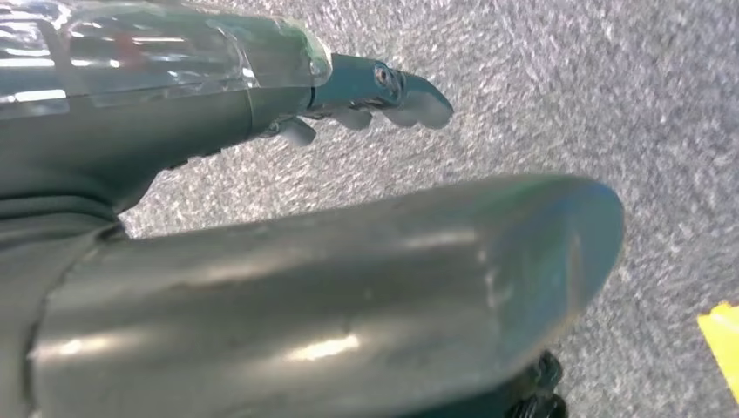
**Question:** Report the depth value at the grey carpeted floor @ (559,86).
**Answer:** 17.8 in

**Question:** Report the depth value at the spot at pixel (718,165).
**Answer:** 16.4 in

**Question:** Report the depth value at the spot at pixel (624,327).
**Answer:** 16.9 in

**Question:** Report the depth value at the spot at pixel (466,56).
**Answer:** 18.6 in

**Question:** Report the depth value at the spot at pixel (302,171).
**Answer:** 20.1 in

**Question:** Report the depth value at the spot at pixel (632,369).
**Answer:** 16.8 in

